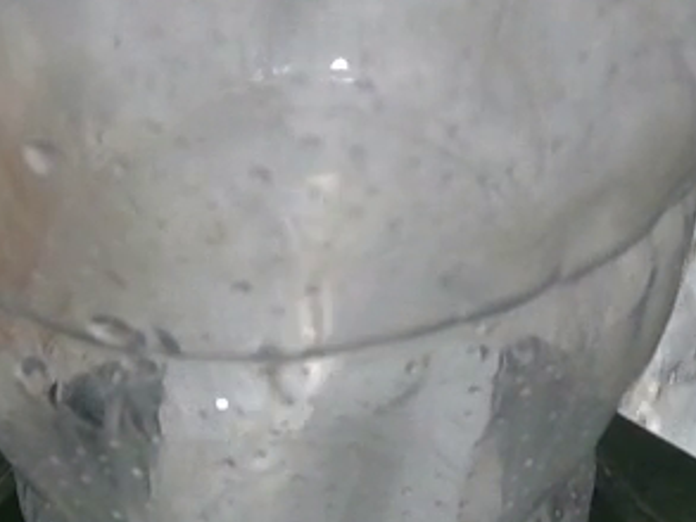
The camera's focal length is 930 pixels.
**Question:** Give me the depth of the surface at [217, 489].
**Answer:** 56 mm

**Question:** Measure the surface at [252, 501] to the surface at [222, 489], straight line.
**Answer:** 2 mm

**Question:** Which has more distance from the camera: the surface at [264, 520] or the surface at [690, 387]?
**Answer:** the surface at [690, 387]

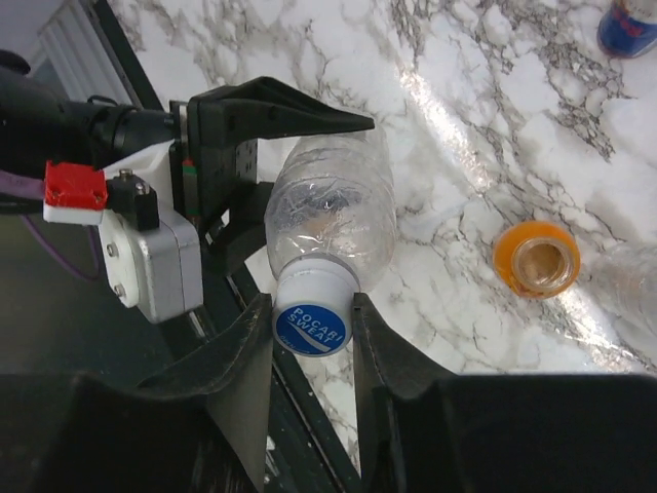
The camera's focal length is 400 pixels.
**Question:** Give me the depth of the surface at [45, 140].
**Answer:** 189 mm

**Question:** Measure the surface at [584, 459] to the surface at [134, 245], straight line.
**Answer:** 157 mm

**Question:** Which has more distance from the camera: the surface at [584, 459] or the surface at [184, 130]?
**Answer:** the surface at [184, 130]

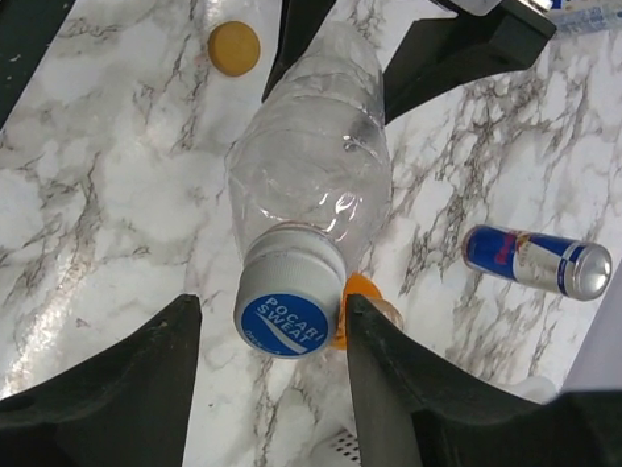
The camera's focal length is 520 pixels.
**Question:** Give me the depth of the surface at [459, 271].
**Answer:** 565 mm

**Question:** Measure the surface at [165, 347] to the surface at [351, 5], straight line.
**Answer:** 415 mm

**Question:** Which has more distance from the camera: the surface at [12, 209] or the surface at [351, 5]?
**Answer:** the surface at [351, 5]

